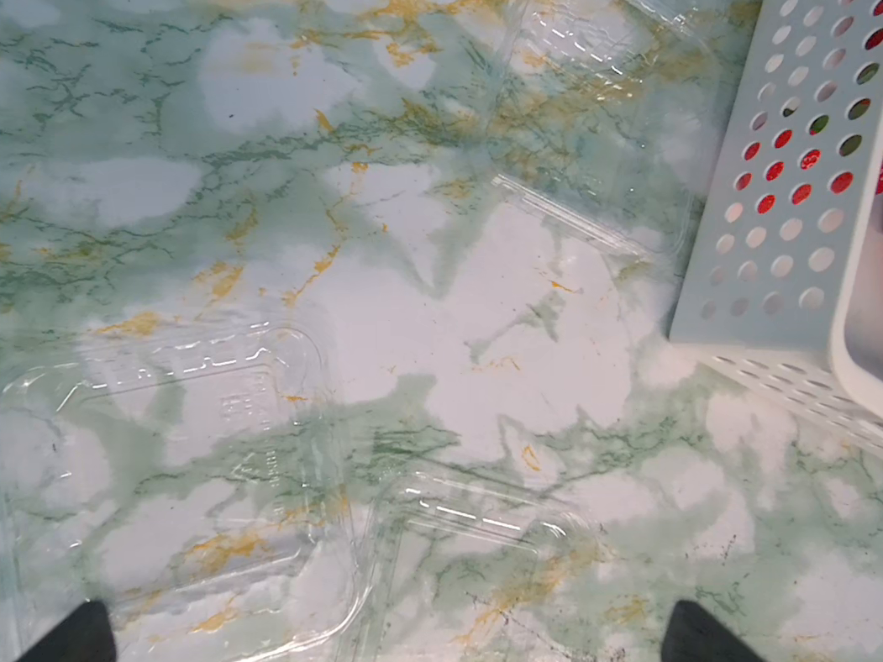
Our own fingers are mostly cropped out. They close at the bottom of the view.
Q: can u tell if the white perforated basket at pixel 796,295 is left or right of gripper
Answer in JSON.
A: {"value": "right"}
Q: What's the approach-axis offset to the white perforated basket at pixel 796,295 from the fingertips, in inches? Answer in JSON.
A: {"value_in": 5.0}
